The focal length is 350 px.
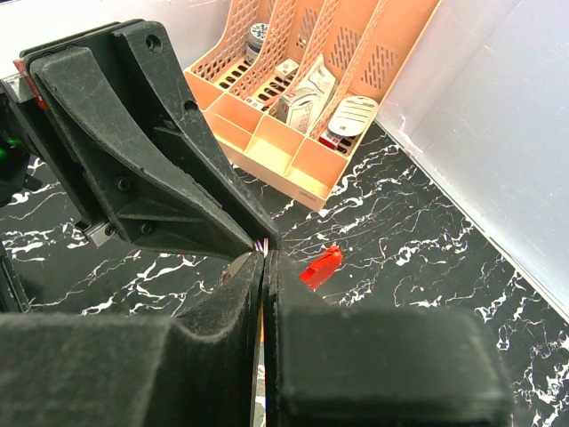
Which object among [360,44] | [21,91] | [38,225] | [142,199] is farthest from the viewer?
[360,44]

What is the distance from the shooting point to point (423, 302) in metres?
0.57

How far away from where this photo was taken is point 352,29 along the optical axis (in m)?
0.67

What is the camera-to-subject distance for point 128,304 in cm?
48.3

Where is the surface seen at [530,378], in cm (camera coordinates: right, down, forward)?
(2.1, 1.4, 3.0)

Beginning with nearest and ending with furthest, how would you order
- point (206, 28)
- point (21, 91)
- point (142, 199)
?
point (21, 91)
point (142, 199)
point (206, 28)

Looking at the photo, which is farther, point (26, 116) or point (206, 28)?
point (206, 28)

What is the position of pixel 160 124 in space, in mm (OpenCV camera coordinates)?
(-61, -45, 170)

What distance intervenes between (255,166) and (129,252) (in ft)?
0.81

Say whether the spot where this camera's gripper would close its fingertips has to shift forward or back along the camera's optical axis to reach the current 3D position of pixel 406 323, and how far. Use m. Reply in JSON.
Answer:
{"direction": "back", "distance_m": 0.116}

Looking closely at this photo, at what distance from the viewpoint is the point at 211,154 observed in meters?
0.17

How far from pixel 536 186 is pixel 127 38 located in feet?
2.18

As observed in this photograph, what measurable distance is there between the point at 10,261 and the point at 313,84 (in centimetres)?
60.2

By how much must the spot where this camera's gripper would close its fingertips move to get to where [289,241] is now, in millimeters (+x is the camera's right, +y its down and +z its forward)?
(15, 24, 432)

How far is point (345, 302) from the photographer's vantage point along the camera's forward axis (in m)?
0.55

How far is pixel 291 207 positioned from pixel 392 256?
0.641ft

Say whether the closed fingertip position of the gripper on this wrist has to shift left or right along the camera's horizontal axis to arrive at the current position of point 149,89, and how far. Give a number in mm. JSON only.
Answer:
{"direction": "left", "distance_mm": 54}

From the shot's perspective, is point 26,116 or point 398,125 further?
point 398,125

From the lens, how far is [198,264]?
531 millimetres

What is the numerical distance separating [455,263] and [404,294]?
0.420ft

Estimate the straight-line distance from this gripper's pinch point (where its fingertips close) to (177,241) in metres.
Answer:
0.06

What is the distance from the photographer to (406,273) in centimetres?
59.5

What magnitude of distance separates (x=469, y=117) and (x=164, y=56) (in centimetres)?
62.2

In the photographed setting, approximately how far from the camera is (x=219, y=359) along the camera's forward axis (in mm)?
49

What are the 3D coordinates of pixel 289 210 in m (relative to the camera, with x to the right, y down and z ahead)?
(0.007, -0.011, 0.611)

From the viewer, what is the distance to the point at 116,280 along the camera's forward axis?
0.49 meters

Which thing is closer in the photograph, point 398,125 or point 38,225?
point 38,225
